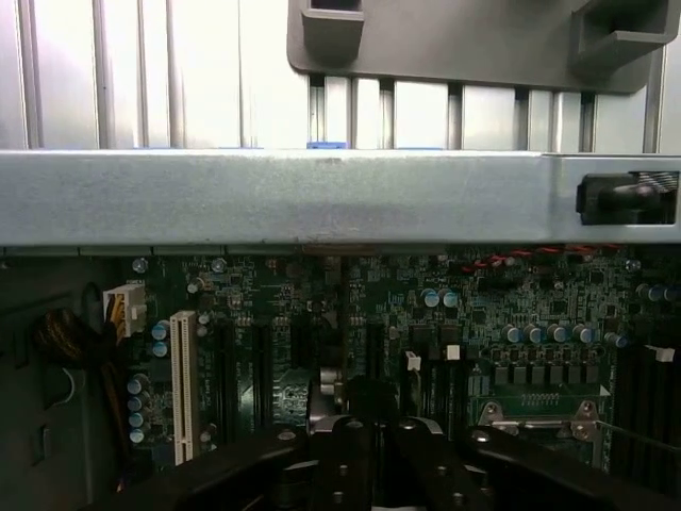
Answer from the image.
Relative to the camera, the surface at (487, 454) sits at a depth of 98 millimetres.
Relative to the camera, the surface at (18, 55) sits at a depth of 227 millimetres.
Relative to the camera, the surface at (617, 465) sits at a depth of 242 millimetres.
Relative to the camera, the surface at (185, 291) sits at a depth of 224 millimetres.
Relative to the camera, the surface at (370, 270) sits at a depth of 227 millimetres.
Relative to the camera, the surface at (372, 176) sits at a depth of 74 millimetres.
